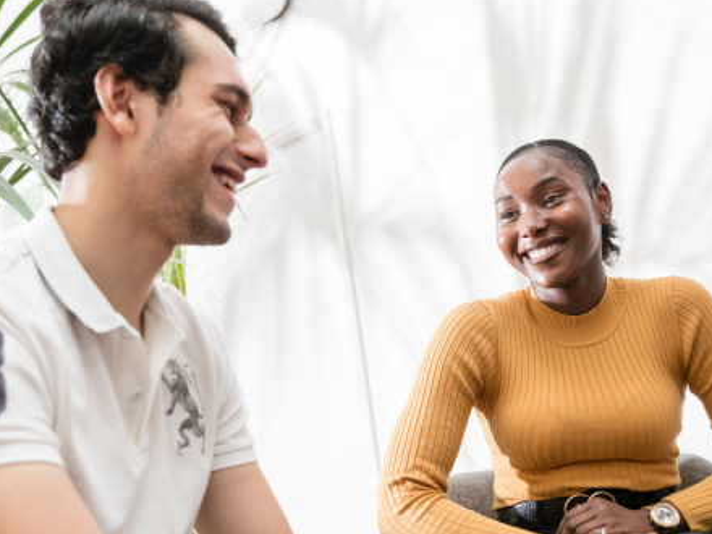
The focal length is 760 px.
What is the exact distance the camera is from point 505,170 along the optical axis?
1.68 metres

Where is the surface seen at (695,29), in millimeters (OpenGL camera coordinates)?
(834, 583, -1835)

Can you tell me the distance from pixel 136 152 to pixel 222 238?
0.15 meters

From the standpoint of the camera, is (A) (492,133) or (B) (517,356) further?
(A) (492,133)

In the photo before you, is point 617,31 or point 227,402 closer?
point 227,402

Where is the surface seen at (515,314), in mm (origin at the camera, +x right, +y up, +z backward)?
(343, -102, -1623)

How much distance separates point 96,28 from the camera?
0.96 m

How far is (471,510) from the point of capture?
1.51m

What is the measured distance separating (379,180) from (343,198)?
188mm

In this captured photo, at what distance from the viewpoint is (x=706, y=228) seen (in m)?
1.82

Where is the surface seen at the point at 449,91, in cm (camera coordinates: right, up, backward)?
(30, 56, -239)

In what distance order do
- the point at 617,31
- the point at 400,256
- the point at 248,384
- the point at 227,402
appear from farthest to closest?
the point at 248,384
the point at 400,256
the point at 617,31
the point at 227,402

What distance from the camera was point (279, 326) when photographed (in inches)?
117

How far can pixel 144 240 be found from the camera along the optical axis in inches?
37.1

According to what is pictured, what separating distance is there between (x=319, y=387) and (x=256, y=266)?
591 millimetres

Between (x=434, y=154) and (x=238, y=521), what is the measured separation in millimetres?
1595

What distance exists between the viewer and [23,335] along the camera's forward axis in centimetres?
78

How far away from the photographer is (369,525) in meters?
2.61

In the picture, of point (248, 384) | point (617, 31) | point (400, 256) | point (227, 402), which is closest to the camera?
point (227, 402)

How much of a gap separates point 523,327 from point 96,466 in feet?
3.30

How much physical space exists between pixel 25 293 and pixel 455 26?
1864mm

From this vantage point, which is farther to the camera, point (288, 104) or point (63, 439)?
point (288, 104)

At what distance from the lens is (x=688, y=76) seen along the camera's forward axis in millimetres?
1848
